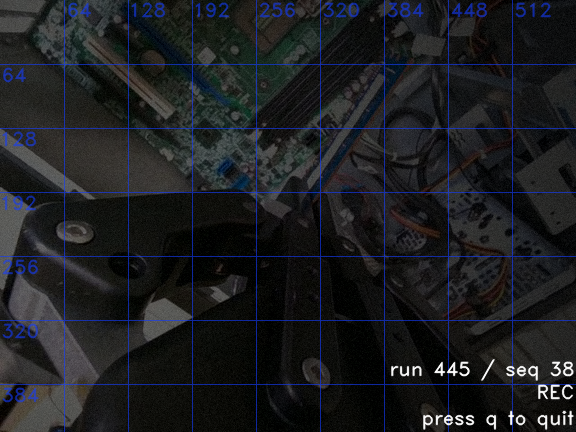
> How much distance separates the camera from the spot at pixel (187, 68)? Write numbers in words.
thirty-one centimetres
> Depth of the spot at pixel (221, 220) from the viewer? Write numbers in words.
ten centimetres
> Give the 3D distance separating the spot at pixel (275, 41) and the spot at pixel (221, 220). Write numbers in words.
twenty-six centimetres
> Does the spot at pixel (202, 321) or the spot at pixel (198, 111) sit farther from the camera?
the spot at pixel (198, 111)
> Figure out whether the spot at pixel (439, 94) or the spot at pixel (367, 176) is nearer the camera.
the spot at pixel (439, 94)
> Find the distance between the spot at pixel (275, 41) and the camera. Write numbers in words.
thirty-one centimetres
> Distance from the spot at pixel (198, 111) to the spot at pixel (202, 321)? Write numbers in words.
thirty centimetres
